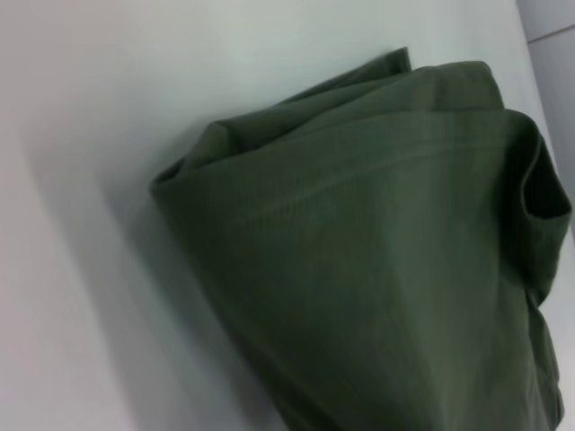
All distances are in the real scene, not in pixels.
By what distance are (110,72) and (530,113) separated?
1.650ft

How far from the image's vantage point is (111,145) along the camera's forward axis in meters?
0.16

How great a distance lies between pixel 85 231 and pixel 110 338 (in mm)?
31

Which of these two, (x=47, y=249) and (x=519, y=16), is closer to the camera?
(x=47, y=249)

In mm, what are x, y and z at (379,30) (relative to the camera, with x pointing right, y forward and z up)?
(57, 322, 111)

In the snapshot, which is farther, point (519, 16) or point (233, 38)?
point (519, 16)

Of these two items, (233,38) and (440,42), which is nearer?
(233,38)

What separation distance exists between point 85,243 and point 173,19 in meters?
0.09

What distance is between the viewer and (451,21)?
42.6 cm

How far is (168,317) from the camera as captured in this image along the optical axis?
17.1 cm

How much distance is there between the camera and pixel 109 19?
0.562ft

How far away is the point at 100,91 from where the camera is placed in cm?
16.4

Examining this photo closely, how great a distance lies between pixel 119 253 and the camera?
162 millimetres

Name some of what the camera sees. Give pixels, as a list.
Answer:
- shirt (377, 260)

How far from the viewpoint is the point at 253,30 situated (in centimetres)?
22.7

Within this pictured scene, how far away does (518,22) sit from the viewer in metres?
0.60

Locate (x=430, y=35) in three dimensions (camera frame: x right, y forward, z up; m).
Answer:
(0.104, 0.385, 0.128)

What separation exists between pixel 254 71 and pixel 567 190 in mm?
540
